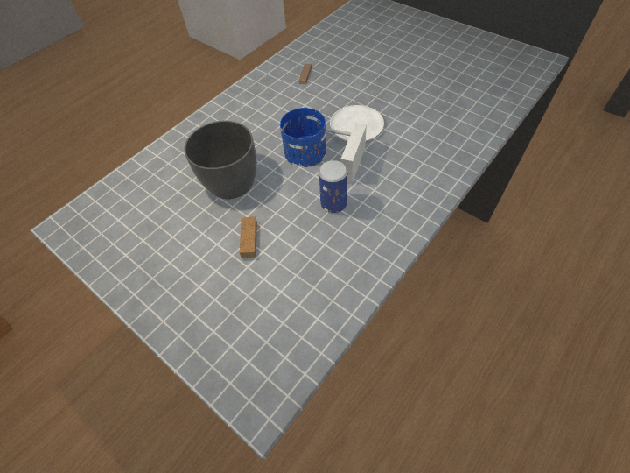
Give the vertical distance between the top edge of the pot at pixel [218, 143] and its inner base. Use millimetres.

129 millimetres

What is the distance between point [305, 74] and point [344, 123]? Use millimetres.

255 millimetres

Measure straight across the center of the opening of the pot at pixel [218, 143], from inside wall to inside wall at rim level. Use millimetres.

156 millimetres

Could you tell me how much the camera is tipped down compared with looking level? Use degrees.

56°

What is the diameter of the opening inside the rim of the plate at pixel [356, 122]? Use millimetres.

151 millimetres

